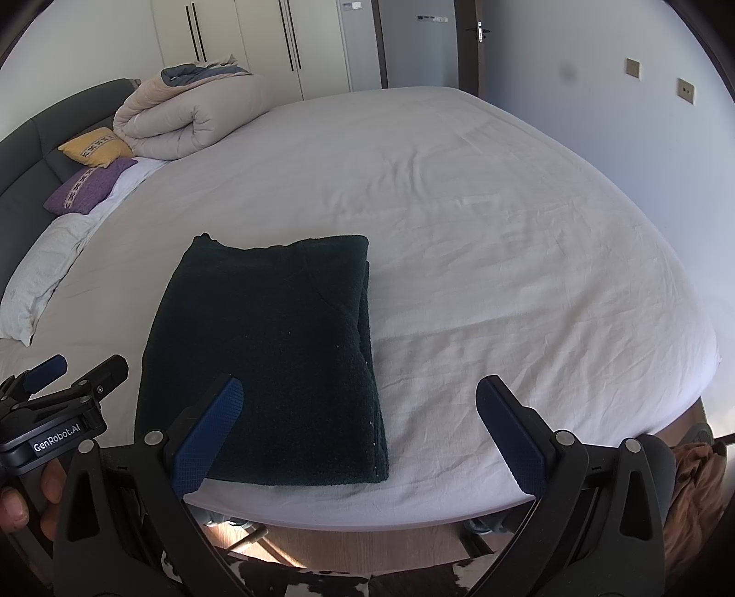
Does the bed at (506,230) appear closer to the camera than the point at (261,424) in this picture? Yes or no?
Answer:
no
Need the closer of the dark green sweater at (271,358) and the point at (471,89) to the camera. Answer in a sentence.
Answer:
I'd say the dark green sweater at (271,358).
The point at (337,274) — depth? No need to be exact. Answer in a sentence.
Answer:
I'd say 29 centimeters.
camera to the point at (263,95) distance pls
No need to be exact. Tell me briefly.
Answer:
Approximately 113 centimeters.
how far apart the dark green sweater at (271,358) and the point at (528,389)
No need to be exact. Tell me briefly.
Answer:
Straight line: 23 centimeters.
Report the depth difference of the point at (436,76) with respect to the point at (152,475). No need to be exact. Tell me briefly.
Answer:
248 centimeters more distance.
